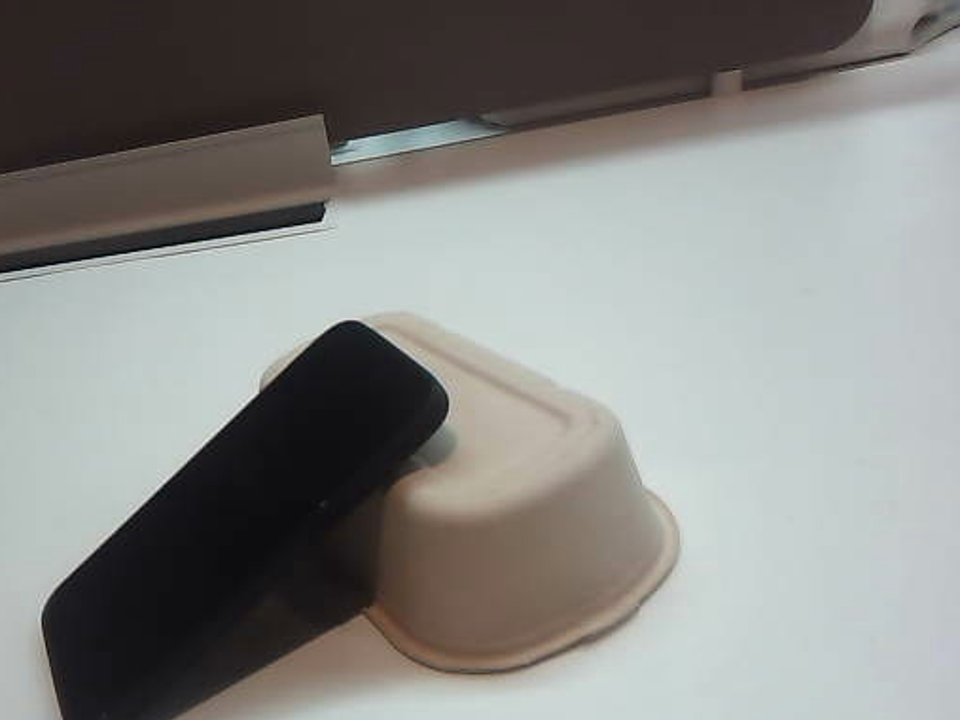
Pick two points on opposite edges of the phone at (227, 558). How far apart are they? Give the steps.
Actual size ≈ 16.4 cm
Endpoints: (63, 718), (423, 369)
Size in pixels = √((423 - 63)² + (718 - 369)²) = 501 px
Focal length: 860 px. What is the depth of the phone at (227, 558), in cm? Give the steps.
Depth = focal length · actual size / size in pixels = 860 · 16.4 / 501 = 28.2 cm
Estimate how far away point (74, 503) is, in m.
0.40
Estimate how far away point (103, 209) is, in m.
0.75
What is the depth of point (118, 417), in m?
0.46
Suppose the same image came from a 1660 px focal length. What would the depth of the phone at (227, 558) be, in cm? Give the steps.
Depth = focal length · actual size / size in pixels = 1660 · 16.4 / 501 = 54.3 cm
